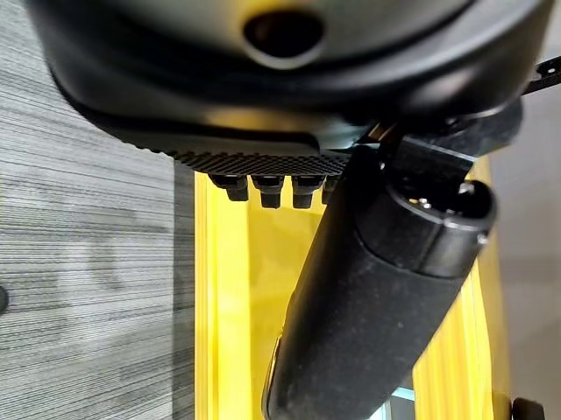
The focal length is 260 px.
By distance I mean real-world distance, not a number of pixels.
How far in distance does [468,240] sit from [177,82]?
0.074 meters

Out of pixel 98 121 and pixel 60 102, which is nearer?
pixel 98 121

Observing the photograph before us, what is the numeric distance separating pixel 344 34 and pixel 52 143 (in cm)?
65.4

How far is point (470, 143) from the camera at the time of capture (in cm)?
6.1

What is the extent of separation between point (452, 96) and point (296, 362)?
0.091 metres

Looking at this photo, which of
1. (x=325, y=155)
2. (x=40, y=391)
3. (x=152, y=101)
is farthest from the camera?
(x=40, y=391)

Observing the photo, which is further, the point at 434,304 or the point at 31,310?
the point at 31,310

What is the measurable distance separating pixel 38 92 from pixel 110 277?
374 millimetres

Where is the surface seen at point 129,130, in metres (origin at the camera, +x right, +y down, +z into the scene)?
(-0.041, -0.023, 0.067)

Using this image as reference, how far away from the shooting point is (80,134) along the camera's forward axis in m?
0.528

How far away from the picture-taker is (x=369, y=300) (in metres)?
0.075

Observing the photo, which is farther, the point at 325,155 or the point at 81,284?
the point at 81,284

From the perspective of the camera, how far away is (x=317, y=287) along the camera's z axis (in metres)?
0.084

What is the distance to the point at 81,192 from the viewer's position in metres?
0.521

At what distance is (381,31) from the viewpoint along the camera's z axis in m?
0.045

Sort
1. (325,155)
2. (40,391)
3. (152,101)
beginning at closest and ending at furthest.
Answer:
1. (152,101)
2. (325,155)
3. (40,391)

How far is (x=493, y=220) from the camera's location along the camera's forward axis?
6.5cm

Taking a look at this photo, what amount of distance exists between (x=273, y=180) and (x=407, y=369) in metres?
0.108

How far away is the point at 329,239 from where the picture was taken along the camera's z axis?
0.079m

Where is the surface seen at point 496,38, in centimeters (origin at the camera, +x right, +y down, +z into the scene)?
(3.4, -3.0, 4.3)

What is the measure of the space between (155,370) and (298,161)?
2.186 ft

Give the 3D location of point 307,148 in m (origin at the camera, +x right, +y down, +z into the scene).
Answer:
(0.004, -0.020, 0.075)

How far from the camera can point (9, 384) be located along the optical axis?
0.414 meters
